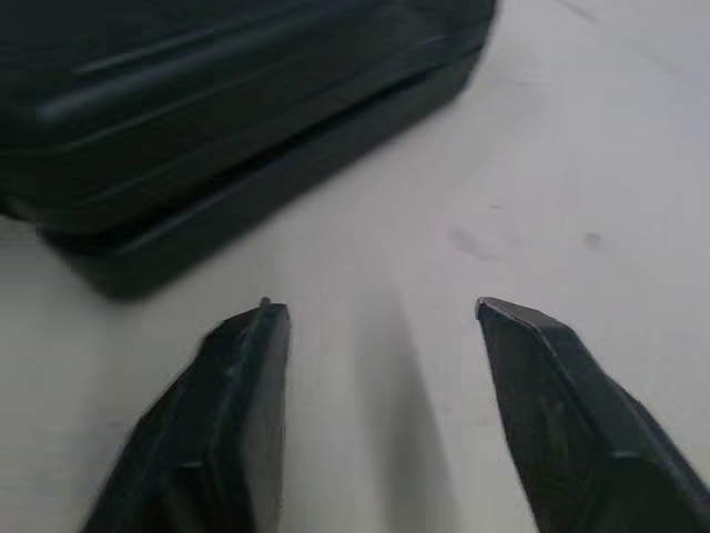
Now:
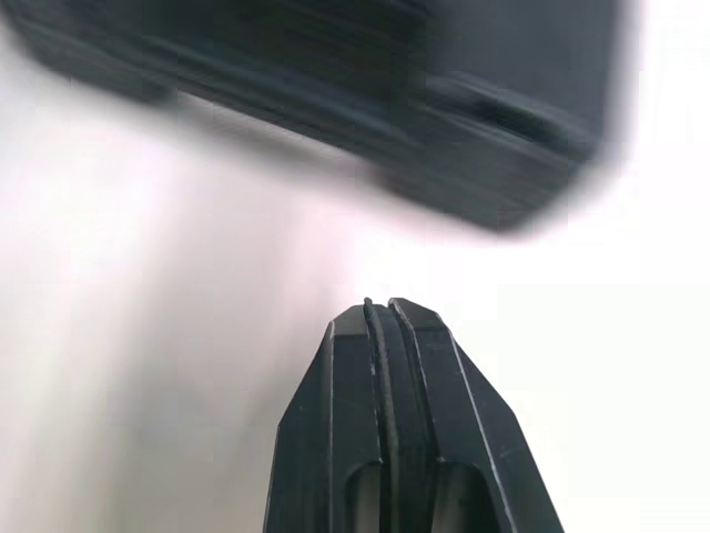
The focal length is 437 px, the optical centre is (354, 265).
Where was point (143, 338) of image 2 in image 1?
[68, 380]
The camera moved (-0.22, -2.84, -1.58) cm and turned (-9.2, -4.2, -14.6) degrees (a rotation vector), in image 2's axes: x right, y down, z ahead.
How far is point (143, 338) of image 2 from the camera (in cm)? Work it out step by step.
Match in image 1: (68, 380)
Lens distortion: small
Without the rotation = (68, 380) rotated by (9.2, 4.2, 14.6) degrees = (106, 238)
Parallax in y = 238 - 338 = -100 px
Pixels from centre = 238 - 265 = -27 px
Depth = (focal length × move down - pixels from centre × move ahead) / parallax = (437 × (-2.84) - (-27) × (-1.58)) / (-100) = (-1241.08 - 42.66) / (-100) = -1283.74 / (-100) = 12.8 cm
